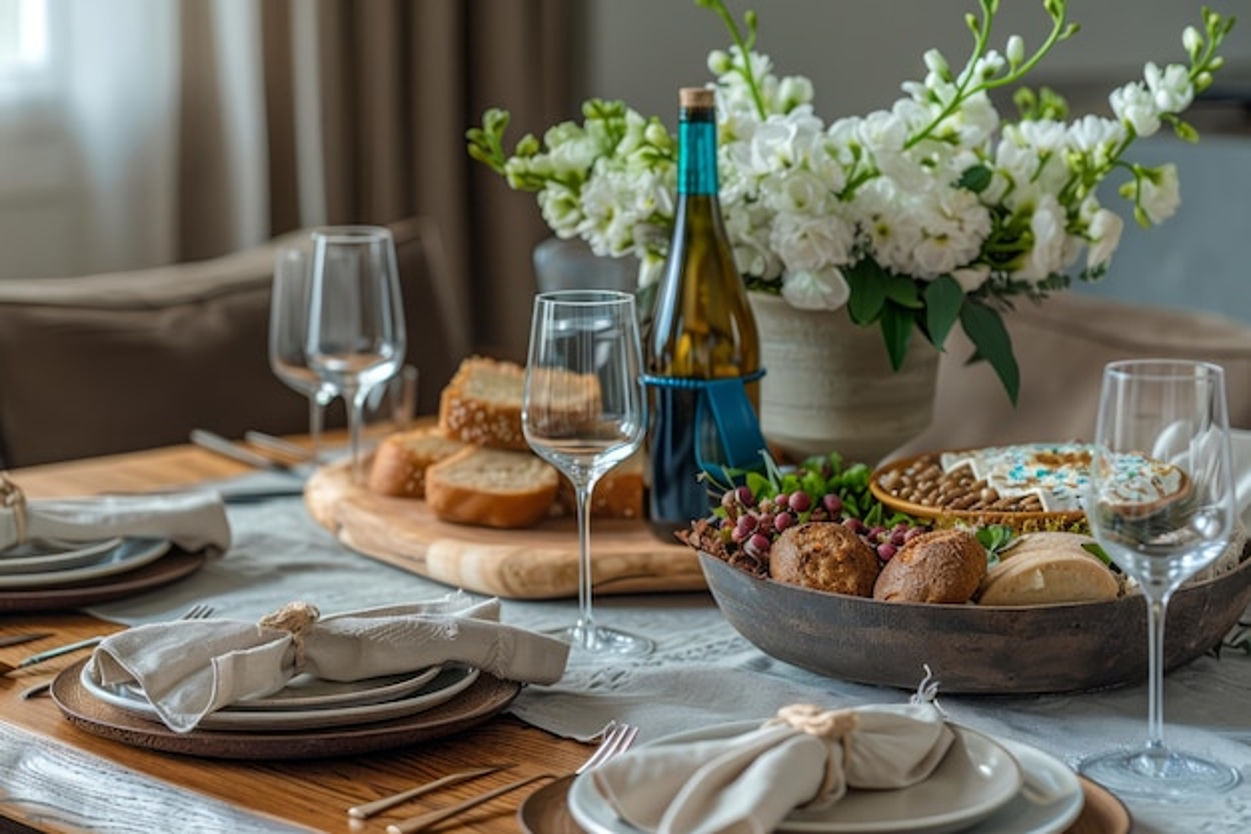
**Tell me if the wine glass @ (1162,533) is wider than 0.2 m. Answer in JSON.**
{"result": false}

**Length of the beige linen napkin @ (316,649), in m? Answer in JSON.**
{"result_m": 0.27}

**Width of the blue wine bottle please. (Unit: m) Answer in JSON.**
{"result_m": 0.08}

